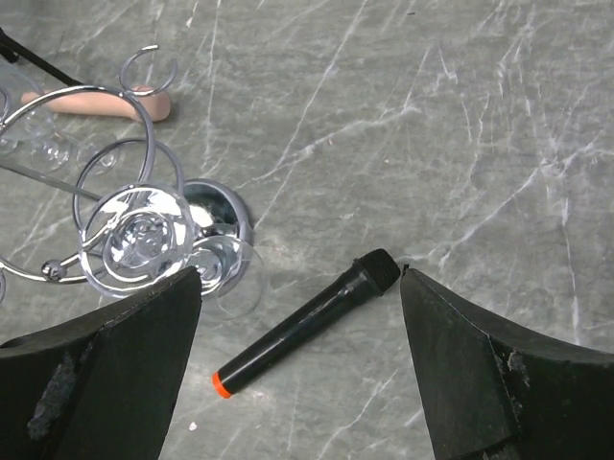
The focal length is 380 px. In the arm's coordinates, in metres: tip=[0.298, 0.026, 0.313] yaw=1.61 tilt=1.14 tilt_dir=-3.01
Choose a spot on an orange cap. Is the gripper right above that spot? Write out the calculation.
Orange cap: at (223, 392)
Where the gripper would land: (358, 307)
Offset right in the image ≈ -0.150 m
Offset up in the image ≈ -0.092 m
Image right, in the arm's axes = (cos(yaw), sin(yaw)) = (cos(1.61), sin(1.61)) = (-0.039, 0.999)
Image up, in the arm's axes = (-sin(yaw), cos(yaw)) = (-0.999, -0.039)
Move = offset right × image right + offset up × image up = -0.150 × (-0.039, 0.999) + (-0.092) × (-0.999, -0.039) = (0.098, -0.146) m
New position = tip + move = (0.298, 0.026) + (0.098, -0.146) = (0.396, -0.120) m
Length of the move = √(0.098² + (-0.146)²) = 0.176 m
Lined up (within 0.02 m)? 0.176 ≥ 0.02, so no
